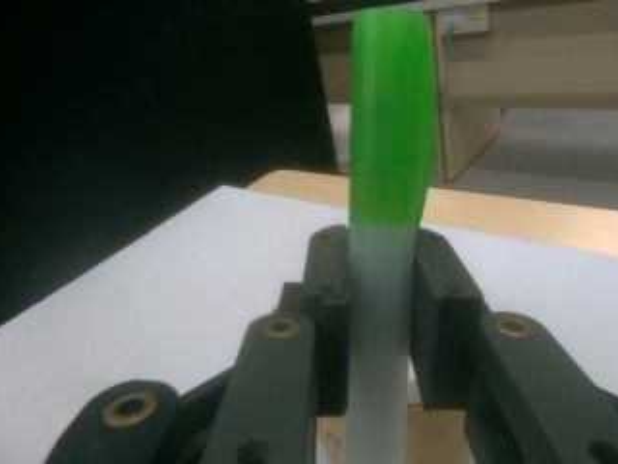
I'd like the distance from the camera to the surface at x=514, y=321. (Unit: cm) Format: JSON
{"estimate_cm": 6.8}
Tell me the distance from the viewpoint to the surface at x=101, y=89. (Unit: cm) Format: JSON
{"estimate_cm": 82.9}
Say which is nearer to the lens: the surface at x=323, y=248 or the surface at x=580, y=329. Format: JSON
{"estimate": "surface at x=323, y=248"}
